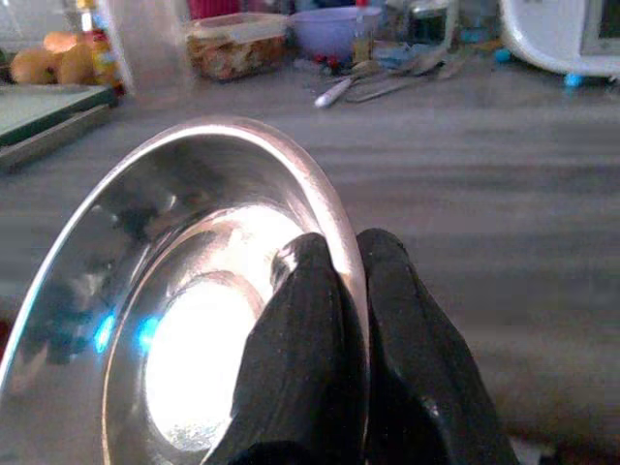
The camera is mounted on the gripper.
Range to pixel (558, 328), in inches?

It's 6.1 in away.

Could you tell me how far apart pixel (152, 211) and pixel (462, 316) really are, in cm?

That's roughly 13.4 cm.

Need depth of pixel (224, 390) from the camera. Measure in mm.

Maybe 125 mm.

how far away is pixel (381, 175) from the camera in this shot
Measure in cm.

Close to 26.6 cm.

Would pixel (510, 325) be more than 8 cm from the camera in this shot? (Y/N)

Y

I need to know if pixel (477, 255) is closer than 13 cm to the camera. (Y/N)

N

